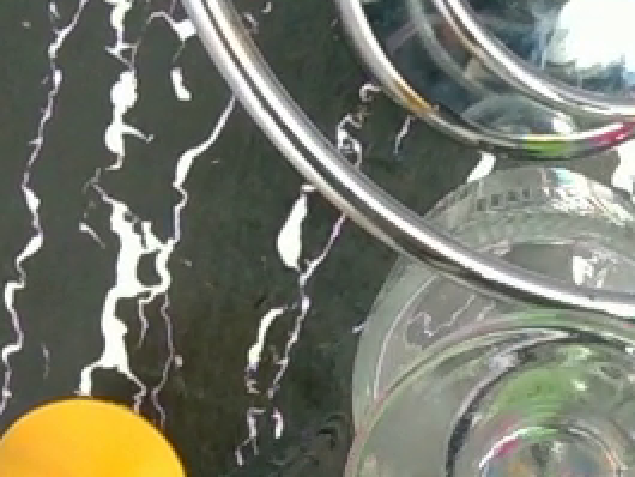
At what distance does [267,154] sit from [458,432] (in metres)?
0.265

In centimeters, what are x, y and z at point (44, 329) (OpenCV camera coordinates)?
(-9.7, 3.4, 41.4)

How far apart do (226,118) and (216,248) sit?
0.047 m

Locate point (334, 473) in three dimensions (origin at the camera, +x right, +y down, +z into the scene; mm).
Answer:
(2, 29, 128)

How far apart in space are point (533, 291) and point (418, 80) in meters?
0.225

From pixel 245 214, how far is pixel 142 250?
40 mm

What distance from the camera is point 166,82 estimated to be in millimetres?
389

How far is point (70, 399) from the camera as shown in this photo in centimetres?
41.7

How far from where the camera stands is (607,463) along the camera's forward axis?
12.7cm

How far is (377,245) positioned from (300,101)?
5.7cm

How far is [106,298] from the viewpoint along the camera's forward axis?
408 mm

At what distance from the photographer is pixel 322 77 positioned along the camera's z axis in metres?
0.380

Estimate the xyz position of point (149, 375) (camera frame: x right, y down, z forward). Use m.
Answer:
(-0.060, 0.052, 0.410)

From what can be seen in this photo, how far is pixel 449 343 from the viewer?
0.431 ft

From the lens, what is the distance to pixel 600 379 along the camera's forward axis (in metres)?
0.128

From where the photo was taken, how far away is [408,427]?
0.435 ft

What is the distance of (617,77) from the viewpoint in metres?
0.343
